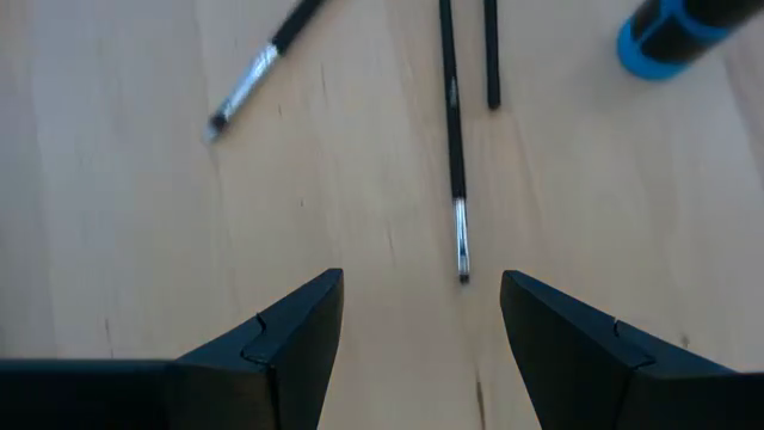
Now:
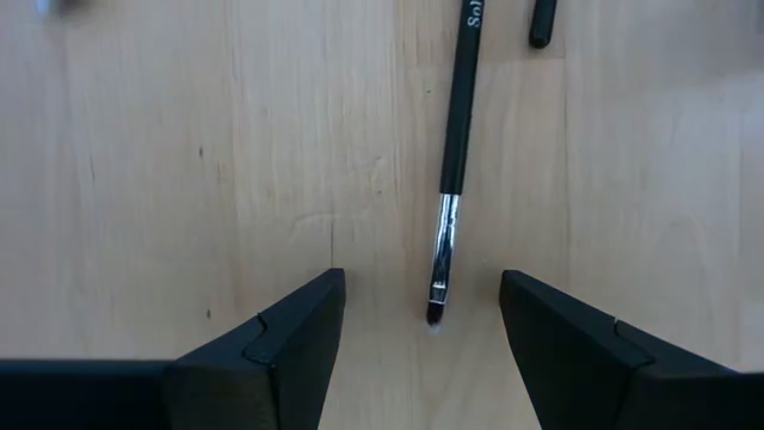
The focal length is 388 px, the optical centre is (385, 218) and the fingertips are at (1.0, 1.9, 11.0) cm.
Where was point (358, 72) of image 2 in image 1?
[392, 139]
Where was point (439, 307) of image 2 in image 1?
[466, 276]
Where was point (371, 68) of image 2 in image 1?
[400, 135]
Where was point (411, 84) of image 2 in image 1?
[424, 140]
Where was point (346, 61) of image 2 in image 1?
[384, 134]
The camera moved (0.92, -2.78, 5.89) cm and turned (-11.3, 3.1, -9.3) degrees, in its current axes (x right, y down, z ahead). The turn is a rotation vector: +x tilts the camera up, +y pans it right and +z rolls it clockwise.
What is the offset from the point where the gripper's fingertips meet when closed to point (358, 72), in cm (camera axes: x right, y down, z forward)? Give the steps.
Same point in image 1: (392, 139)
Lens distortion: small
Without the rotation = (392, 139) rotated by (11.3, -3.1, 9.3) degrees = (391, 56)
Disparity in x = 391 − 358 = 33 px
Pixels from centre = 391 − 385 = 6 px
Depth = (focal length × move right − pixels from centre × move ahead) / disparity = (388 × 0.92 − 6 × 5.89) / 33 = (356.96 − 35.34) / 33 = 321.62 / 33 = 9.7 cm
Right of the camera = (x − centre x) × depth / focal length = (358 − 385) × 9.7 / 388 = -0.7 cm
Down from the camera = (y − centre y) × depth / focal length = (72 − 218) × 9.7 / 388 = -3.6 cm
From the fingertips = (right, down, depth) − fingertips = (-0.7, -3.6, 9.7) − (1.0, 1.9, 11.0) = (-1.7, -5.5, -1.3) cm
Is that point where the fingertips would close? no
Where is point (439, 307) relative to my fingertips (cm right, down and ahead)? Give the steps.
Same point in image 1: (466, 276)
Lens distortion: small
Without the rotation = (466, 276) rotated by (11.3, -3.1, 9.3) degrees = (439, 210)
Disparity in y = 210 − 307 = -97 px
Pixels from centre = 210 − 218 = -8 px
Depth = (focal length × move down − pixels from centre × move ahead) / disparity = (388 × (-2.78) − (-8) × 5.89) / (-97) = (-1078.64 − (-47.12)) / (-97) = -1031.52 / (-97) = 10.6 cm
Right of the camera = (x − centre x) × depth / focal length = (439 − 385) × 10.6 / 388 = 1.5 cm
Down from the camera = (y − centre y) × depth / focal length = (307 − 218) × 10.6 / 388 = 2.4 cm
From the fingertips = (right, down, depth) − fingertips = (1.5, 2.4, 10.6) − (1.0, 1.9, 11.0) = (0.5, 0.5, -0.4) cm
Is that point where the fingertips would close? yes
